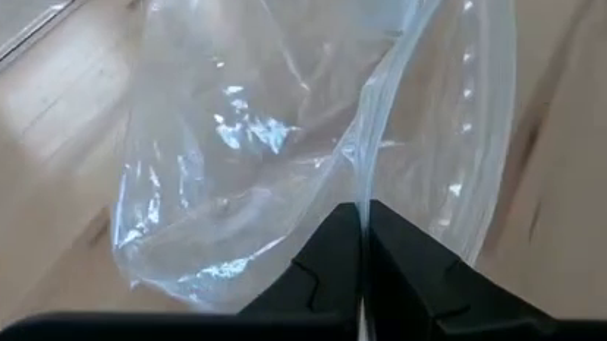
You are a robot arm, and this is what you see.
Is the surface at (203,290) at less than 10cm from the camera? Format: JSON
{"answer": false}
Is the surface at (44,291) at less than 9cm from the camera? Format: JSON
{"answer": false}
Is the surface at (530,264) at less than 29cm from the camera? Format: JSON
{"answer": true}
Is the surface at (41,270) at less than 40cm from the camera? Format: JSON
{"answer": true}
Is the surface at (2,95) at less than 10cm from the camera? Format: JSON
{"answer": false}
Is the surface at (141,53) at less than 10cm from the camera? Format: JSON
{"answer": false}
